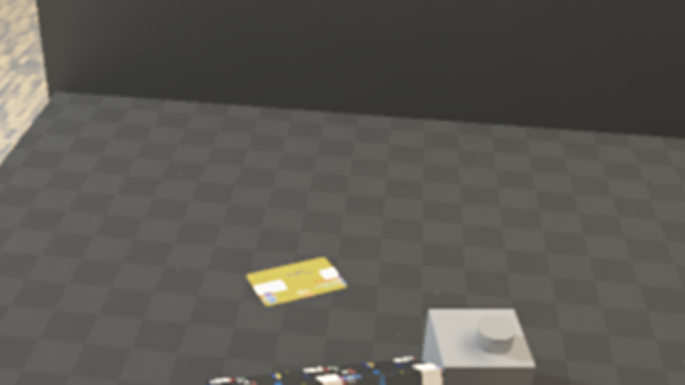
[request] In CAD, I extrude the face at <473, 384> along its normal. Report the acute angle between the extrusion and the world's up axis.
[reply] approximately 90°
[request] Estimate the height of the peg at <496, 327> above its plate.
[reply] approximately 0.015 meters
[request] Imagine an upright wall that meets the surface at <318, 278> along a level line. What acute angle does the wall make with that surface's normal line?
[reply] approximately 0°
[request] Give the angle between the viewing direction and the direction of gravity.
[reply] approximately 59°
